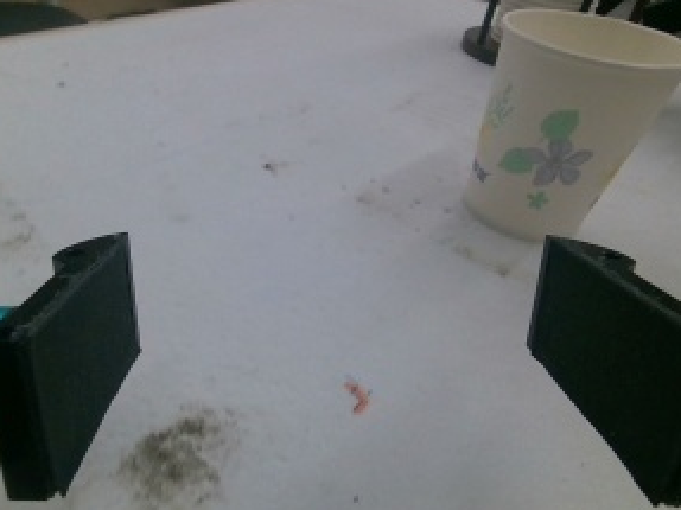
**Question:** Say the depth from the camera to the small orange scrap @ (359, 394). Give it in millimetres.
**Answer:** Around 157 millimetres

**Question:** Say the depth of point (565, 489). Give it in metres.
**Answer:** Around 0.144 metres

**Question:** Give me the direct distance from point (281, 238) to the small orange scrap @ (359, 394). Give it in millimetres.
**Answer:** Around 80 millimetres

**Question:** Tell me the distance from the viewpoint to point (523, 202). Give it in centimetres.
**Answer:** Around 22.6 centimetres

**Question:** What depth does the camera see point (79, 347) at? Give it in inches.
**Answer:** Around 2.9 inches

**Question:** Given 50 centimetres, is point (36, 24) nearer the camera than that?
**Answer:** No

